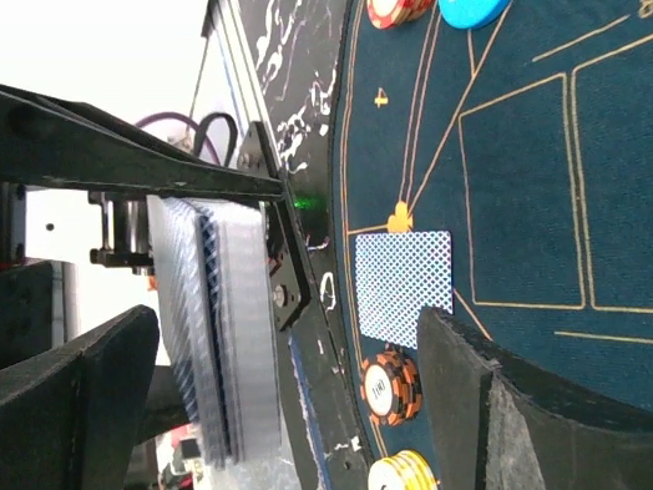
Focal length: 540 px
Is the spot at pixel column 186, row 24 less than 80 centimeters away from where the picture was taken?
Yes
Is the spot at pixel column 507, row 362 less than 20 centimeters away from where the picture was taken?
Yes
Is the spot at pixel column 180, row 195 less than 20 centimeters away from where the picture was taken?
Yes
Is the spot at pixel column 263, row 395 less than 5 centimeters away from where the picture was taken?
No
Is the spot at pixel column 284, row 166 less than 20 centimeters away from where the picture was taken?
No
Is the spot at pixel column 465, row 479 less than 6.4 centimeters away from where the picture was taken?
No
